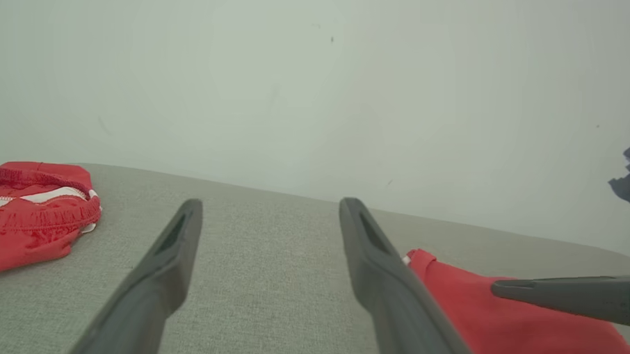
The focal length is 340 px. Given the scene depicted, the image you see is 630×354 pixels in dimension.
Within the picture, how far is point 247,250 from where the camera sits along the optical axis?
13.69 inches

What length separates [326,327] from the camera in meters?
0.276

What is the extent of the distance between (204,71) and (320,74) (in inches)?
8.49

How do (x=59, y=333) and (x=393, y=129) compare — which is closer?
(x=59, y=333)

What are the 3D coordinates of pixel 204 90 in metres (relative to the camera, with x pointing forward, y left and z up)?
(0.624, 0.208, 0.163)

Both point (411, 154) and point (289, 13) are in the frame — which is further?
point (411, 154)

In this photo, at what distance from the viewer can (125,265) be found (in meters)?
0.283

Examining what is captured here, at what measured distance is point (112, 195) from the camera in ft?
1.303

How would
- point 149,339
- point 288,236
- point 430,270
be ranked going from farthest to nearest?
point 288,236
point 430,270
point 149,339

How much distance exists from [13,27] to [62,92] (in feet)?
0.444

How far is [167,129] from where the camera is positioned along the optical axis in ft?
2.088

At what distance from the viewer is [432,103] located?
688 millimetres

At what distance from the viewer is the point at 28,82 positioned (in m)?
0.575

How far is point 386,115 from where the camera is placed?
2.242 ft

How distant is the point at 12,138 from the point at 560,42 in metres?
1.072

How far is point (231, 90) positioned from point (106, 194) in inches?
12.42

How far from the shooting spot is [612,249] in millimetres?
852

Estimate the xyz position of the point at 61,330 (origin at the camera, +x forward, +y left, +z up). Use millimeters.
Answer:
(212, 183, -111)

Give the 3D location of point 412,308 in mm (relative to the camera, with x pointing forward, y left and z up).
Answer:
(71, -20, -27)

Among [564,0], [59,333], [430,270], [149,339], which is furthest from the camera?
[564,0]

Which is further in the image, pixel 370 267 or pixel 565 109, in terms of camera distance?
pixel 565 109

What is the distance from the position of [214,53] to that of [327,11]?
21.2 centimetres

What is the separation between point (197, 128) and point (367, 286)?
62.1 centimetres
